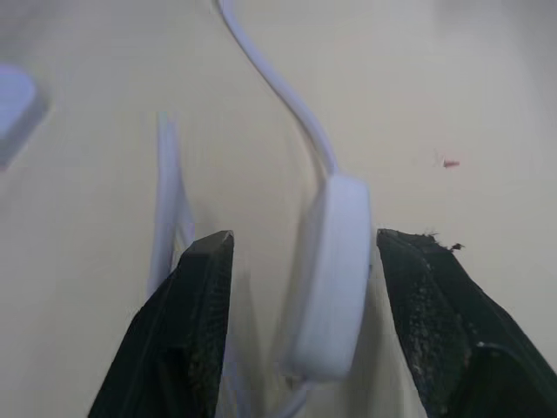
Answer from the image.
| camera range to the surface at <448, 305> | 6 centimeters. |
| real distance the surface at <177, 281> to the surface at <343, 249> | 4 centimeters. |
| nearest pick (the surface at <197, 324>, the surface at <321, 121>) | The surface at <197, 324>. |
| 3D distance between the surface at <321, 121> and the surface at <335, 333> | 9 centimeters. |
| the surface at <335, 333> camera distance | 8 centimeters. |
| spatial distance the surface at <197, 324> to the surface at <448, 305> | 5 centimeters. |
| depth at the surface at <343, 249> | 9 centimeters. |
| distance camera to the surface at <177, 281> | 7 centimeters. |
